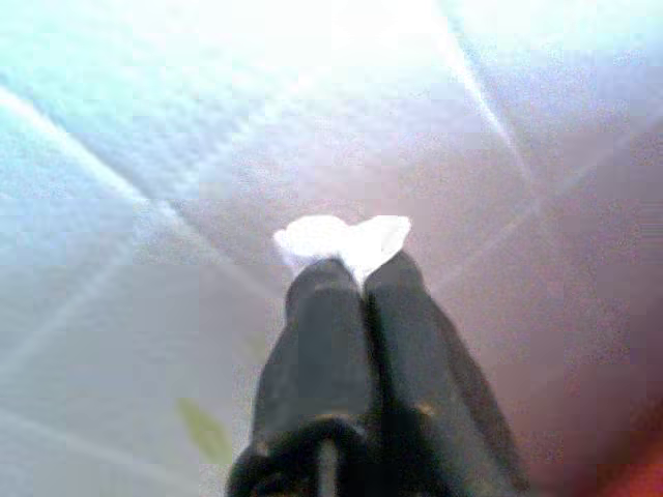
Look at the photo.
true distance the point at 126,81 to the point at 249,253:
6.7 cm.
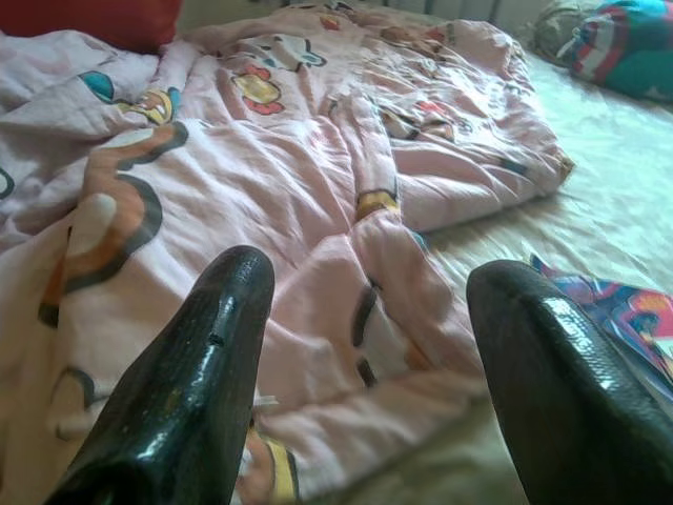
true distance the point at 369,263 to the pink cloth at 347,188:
9.7 cm.
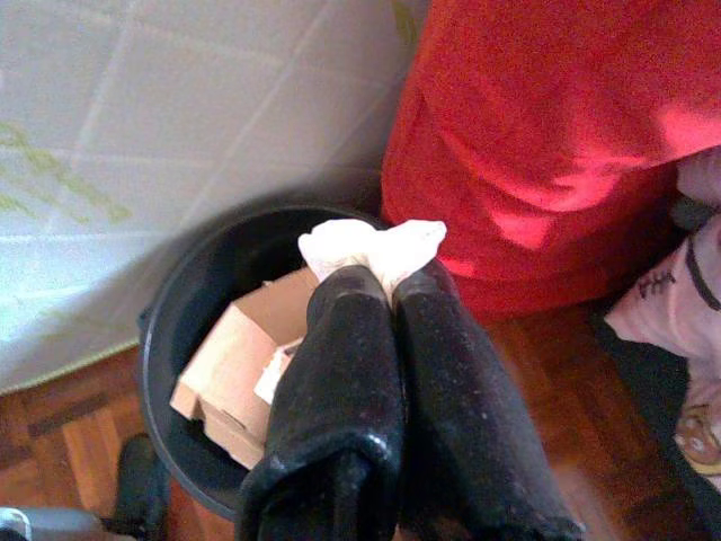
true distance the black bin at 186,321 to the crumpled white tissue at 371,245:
42.1 cm.
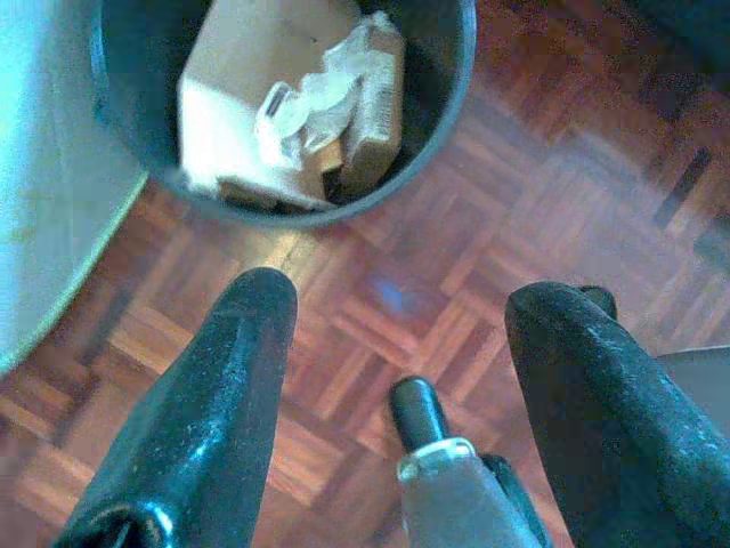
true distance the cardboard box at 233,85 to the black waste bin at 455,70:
21.3 cm.
